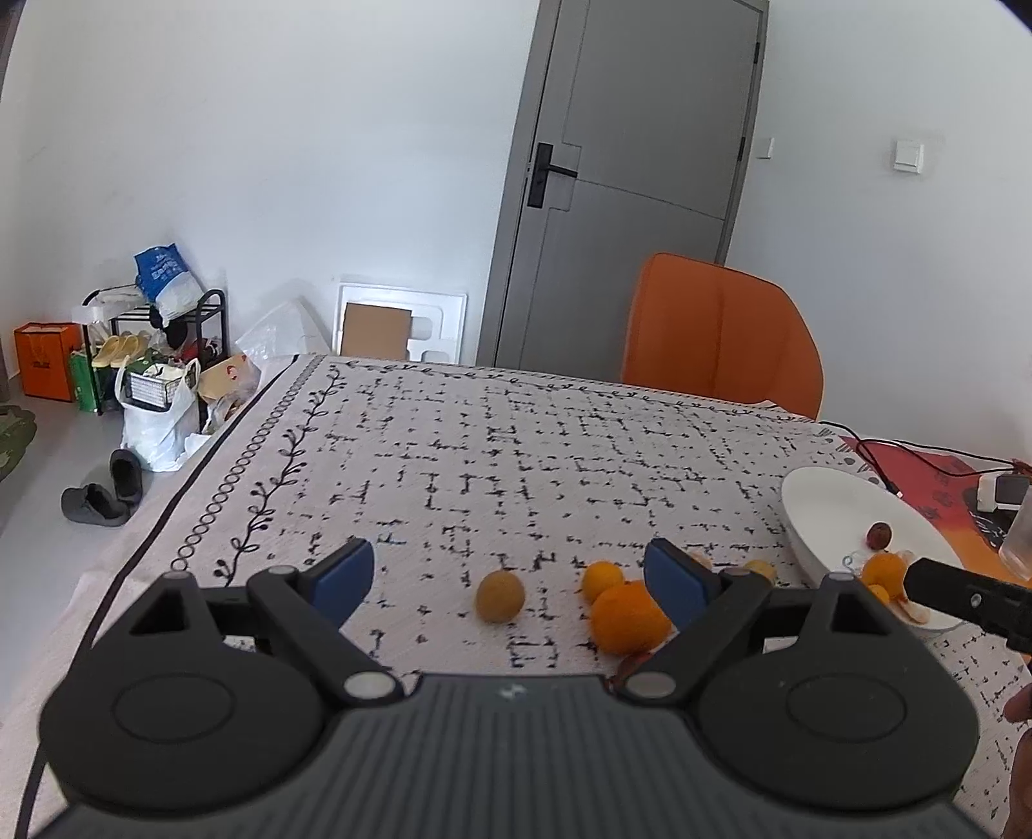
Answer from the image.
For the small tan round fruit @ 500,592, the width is 1 inch.
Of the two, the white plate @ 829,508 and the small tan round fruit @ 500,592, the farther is the white plate.
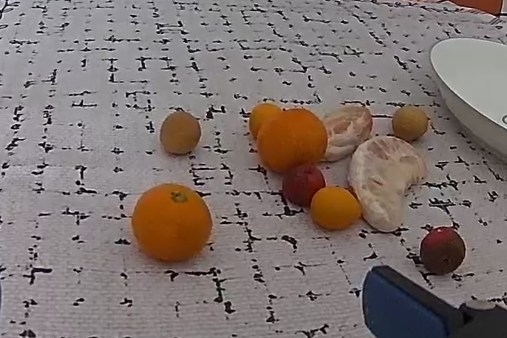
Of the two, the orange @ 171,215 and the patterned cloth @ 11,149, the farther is the patterned cloth.
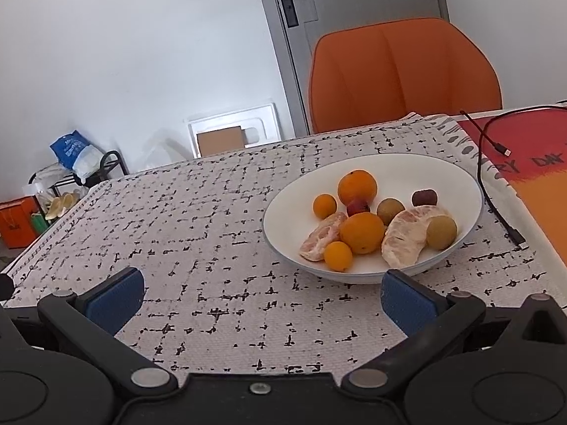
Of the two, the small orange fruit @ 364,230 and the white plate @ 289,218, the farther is the white plate.
